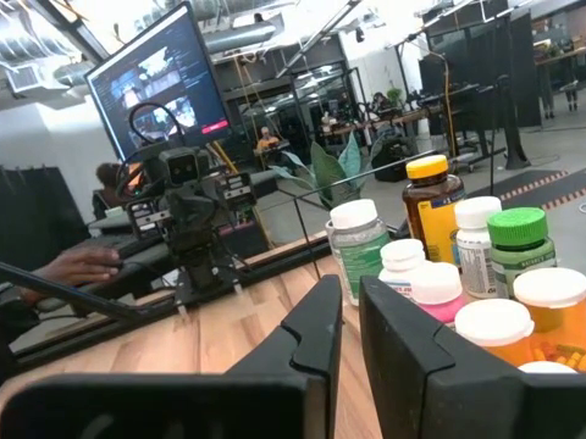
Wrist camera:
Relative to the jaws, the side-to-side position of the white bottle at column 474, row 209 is 0.139 m to the right.
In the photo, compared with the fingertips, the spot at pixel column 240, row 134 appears higher.
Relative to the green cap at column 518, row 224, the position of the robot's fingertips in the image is lower.
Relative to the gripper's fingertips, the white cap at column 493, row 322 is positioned 0.095 m to the right, 0.085 m down and 0.106 m forward.
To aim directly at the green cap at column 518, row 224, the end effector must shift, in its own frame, down.
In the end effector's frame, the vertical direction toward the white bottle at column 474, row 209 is down.
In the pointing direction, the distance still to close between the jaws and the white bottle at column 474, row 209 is 0.264 m.
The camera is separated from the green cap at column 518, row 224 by 0.305 m.
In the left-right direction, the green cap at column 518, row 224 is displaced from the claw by 0.144 m to the right.
